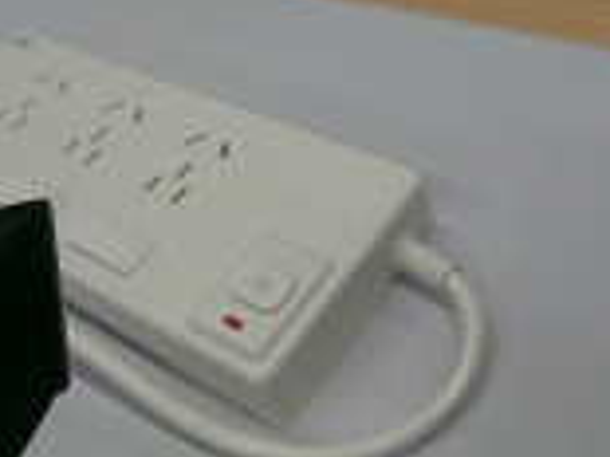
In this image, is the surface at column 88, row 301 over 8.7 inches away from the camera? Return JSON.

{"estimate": true}

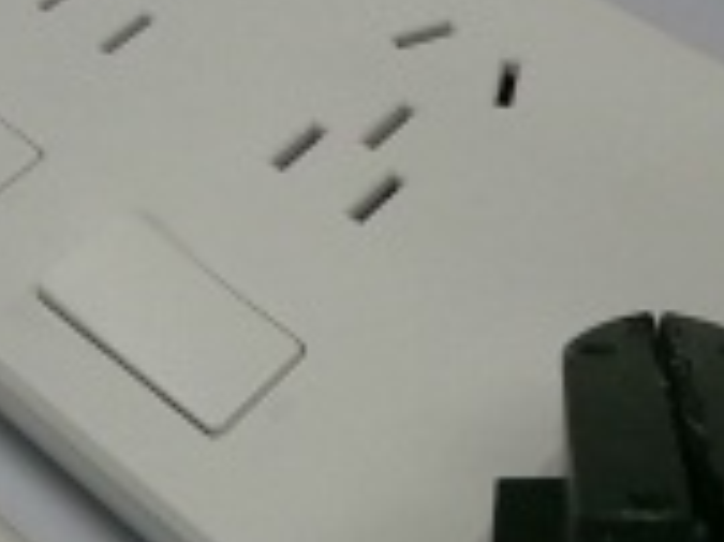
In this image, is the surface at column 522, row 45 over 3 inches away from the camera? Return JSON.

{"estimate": true}

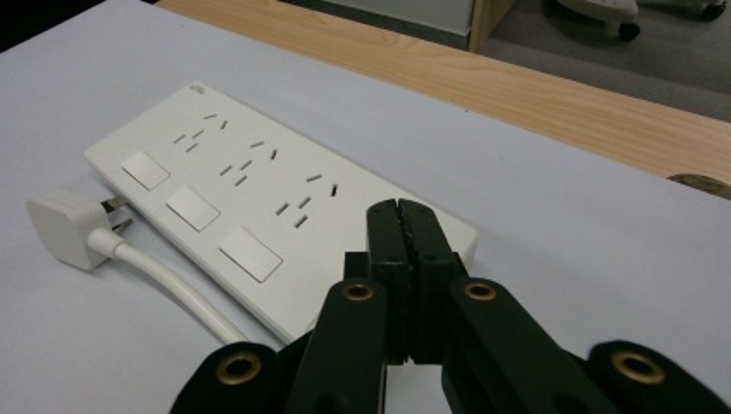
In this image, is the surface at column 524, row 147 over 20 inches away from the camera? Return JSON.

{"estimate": false}

